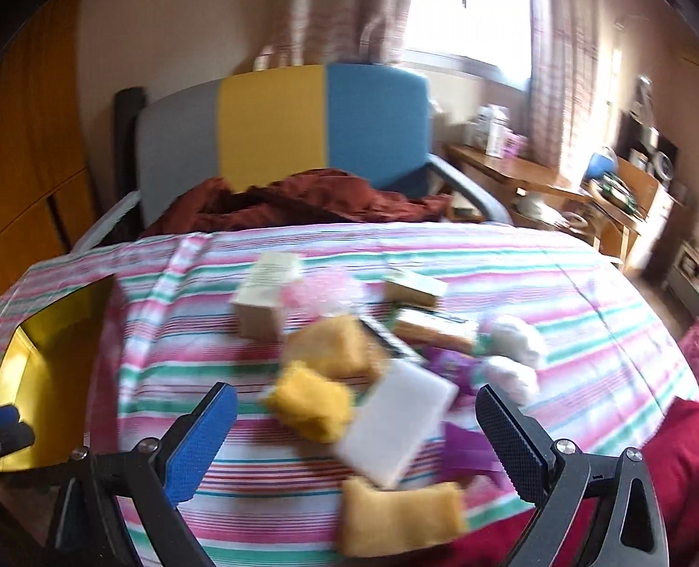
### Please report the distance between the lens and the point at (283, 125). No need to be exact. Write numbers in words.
Eighty-six centimetres.

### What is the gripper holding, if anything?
Nothing; its jaws are open

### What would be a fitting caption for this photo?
Assorted small items on a striped cloth

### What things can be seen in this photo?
A striped cloth with assorted small items on it, an open box with a gold interior, a panelled backrest, red fabric, curtains, a window and a cluttered wooden table.

